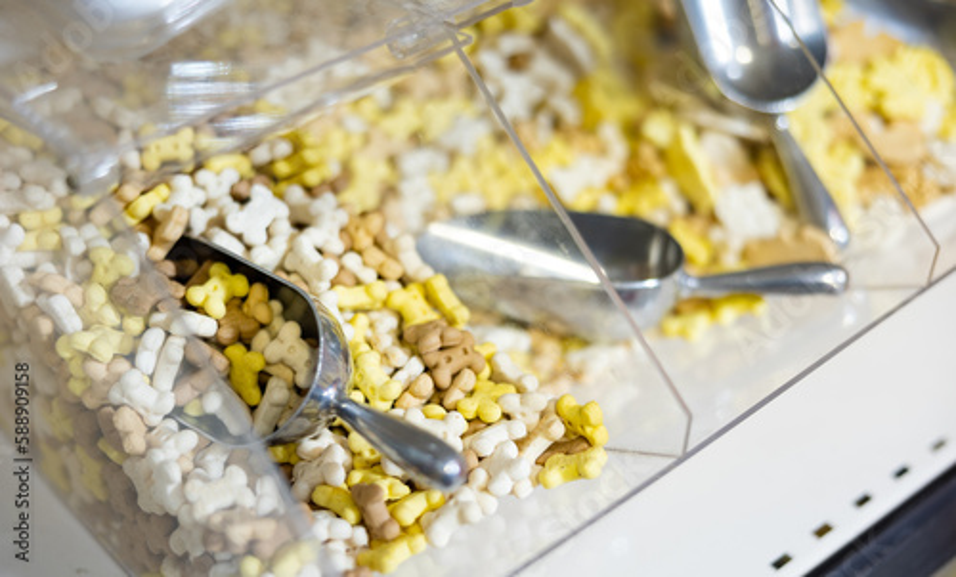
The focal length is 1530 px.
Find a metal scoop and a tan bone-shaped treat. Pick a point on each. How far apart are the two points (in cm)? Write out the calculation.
Metal scoop: at (564, 279), depth: about 70.4 cm
Tan bone-shaped treat: at (444, 350), depth: about 67.6 cm
Difference across the image: about 6.3 cm
Depth difference = 70.4 - 67.6 = 2.8 cm
Distance = sqrt(difference across the image^2 + depth difference^2) = sqrt(6.3^2 + 2.8^2) = 6.9 cm
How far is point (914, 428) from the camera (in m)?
0.725
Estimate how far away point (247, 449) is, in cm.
60.6
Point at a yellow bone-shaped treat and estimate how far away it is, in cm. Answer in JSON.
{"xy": [572, 467], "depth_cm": 64.0}
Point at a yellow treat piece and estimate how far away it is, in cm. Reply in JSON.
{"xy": [691, 169], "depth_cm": 81.1}
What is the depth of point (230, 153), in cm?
71.1
